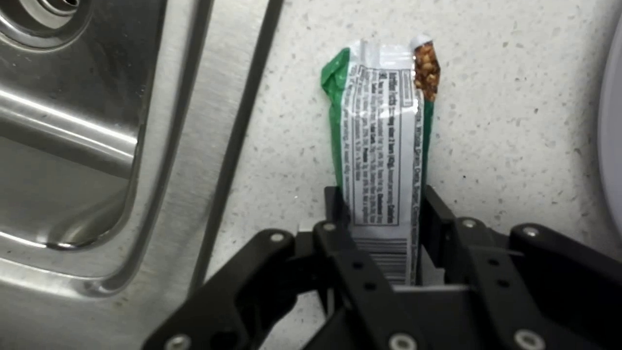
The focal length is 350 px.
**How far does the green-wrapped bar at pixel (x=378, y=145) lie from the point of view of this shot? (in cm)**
14.3 cm

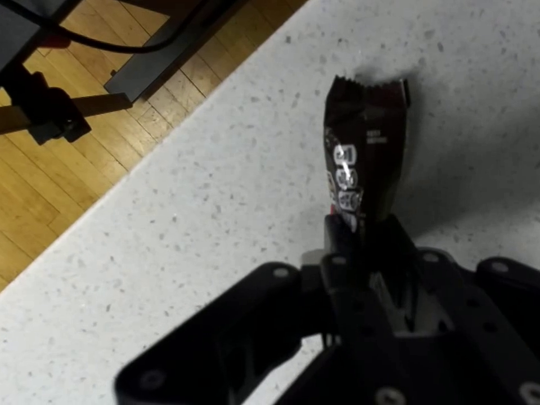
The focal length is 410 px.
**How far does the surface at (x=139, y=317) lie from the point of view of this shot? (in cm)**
20.8 cm

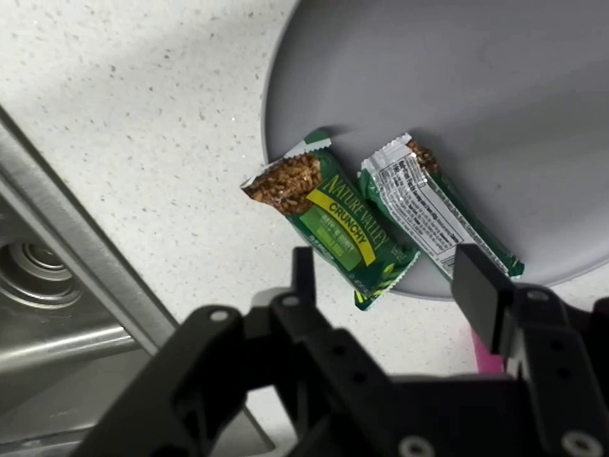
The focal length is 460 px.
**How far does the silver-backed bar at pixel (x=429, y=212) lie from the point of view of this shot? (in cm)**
27.5 cm

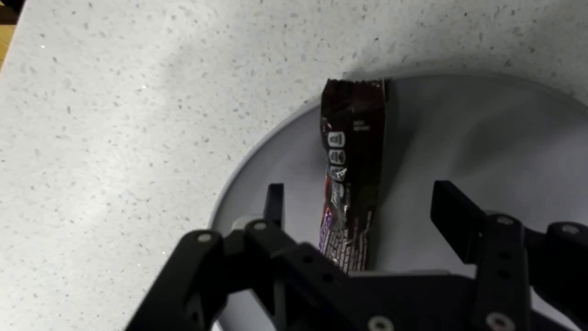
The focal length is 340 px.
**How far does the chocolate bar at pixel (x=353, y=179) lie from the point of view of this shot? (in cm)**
16.1 cm

